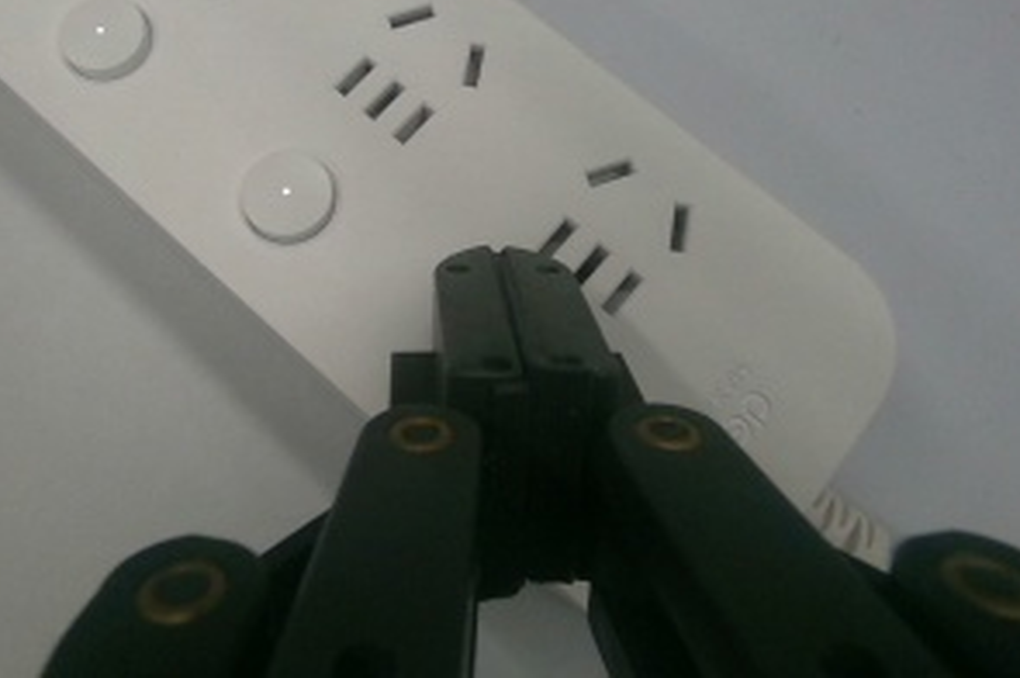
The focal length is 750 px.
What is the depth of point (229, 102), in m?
0.121
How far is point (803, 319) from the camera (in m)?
0.112
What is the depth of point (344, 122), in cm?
12.0
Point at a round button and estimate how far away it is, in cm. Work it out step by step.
Pixel: (288, 195)
Edge pixels: (243, 198), (333, 198)
Apparent size = 333 - 243 = 90 px
Real size ≈ 1.4 cm
Depth = focal length * real size / apparent size = 750 * 1.4 / 90 = 11.7 cm
